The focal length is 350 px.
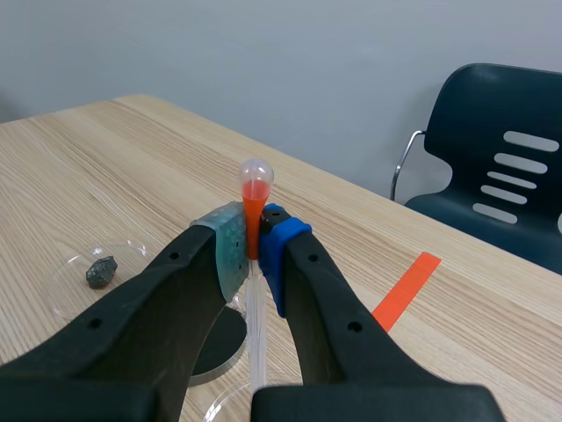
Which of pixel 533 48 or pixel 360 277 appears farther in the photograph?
pixel 533 48

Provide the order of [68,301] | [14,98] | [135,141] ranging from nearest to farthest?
[68,301] → [135,141] → [14,98]

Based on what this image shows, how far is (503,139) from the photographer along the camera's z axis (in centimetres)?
77.2

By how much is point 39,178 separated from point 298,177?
1.111 ft

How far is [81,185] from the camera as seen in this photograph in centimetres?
43.5

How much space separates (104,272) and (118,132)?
1.116ft

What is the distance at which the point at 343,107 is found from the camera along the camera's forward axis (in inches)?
35.88

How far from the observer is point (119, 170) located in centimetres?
46.8

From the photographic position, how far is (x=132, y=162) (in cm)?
49.0

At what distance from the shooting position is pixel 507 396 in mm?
238

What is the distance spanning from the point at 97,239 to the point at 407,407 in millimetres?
379

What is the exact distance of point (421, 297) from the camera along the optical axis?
1.009 ft

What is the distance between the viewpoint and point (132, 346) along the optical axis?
2.54 inches

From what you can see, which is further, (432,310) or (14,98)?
(14,98)

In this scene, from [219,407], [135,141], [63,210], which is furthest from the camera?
[135,141]

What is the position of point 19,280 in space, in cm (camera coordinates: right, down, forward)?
(-24.3, 6.5, 30.8)

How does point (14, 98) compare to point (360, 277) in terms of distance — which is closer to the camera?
point (360, 277)

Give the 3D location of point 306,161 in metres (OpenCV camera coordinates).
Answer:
(0.060, -0.143, 1.035)

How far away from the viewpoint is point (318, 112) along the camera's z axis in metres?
0.94

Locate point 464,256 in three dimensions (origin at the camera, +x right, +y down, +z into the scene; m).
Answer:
(0.184, 0.049, 0.353)

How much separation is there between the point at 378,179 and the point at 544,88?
1.424 ft

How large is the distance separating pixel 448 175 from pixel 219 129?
0.66 meters

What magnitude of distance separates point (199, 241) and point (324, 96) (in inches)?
34.64
